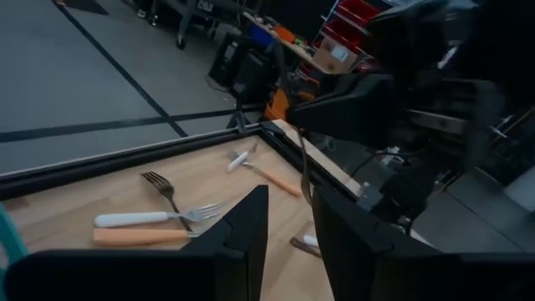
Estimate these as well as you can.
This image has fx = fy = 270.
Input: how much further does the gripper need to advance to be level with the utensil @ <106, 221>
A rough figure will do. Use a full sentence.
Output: Measured along the approach axis, the fingertips are short of the utensil @ <106, 221> by 19 centimeters.
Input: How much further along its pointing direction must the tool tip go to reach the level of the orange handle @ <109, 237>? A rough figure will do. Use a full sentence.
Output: The fingertips would draw even with the orange handle @ <109, 237> after a forward move of 17 centimeters.
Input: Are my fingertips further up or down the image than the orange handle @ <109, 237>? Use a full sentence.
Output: The fingertips are further up in the image.
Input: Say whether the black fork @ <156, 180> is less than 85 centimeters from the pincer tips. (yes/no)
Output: yes
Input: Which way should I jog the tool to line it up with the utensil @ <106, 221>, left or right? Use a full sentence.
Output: To reach the utensil @ <106, 221>, the hand has to go left.
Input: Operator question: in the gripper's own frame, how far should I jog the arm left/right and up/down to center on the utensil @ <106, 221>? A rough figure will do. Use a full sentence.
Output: Aligning the claw with the utensil @ <106, 221> in the end effector's frame takes 21 centimeters left and 14 centimeters down.
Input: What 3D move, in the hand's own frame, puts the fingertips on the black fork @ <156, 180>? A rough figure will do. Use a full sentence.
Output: The hand-frame displacement from the fingertips to the black fork @ <156, 180> is 19 centimeters left, 13 centimeters down and 29 centimeters forward.
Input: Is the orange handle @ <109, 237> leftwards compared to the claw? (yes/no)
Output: yes
